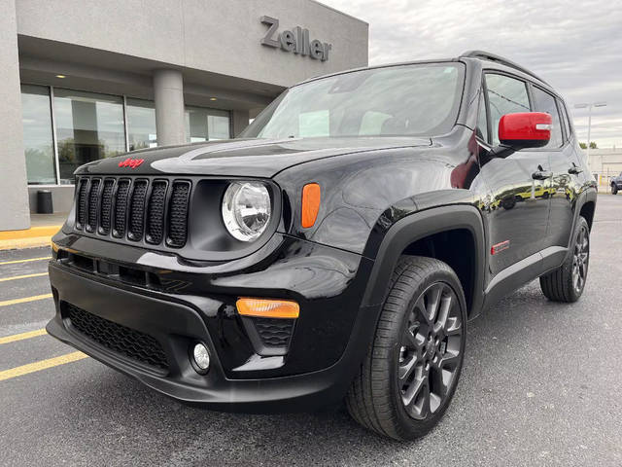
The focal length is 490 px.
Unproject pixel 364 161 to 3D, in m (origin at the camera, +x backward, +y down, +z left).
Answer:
(-1.93, -0.28, -0.21)

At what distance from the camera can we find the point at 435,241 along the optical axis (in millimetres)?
2438

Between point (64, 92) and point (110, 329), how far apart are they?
1394 centimetres

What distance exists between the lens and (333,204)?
178 centimetres

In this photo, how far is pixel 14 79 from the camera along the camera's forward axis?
9086 mm

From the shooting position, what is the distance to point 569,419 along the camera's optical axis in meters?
2.34

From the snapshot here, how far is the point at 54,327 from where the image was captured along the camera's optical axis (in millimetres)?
2424

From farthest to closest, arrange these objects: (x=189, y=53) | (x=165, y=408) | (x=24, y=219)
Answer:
(x=189, y=53) → (x=24, y=219) → (x=165, y=408)

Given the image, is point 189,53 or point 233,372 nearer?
point 233,372

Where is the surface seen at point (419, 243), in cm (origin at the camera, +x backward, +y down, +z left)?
(-231, 5, -51)

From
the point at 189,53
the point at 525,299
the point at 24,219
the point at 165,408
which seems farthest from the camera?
the point at 189,53

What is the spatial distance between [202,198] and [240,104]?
53.5ft

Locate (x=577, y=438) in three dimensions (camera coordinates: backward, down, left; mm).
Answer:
(-2174, 899, -1173)

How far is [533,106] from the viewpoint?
3.61m

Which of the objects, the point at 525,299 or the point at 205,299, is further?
the point at 525,299

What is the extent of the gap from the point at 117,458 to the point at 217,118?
56.7 feet

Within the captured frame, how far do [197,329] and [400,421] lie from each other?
35.9 inches

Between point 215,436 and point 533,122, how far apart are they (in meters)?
2.19

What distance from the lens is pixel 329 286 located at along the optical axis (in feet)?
5.58

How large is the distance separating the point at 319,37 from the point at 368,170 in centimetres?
1583

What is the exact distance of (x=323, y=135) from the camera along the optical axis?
291 centimetres

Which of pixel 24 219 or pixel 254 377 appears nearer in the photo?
pixel 254 377

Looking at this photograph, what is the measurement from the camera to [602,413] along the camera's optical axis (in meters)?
2.41
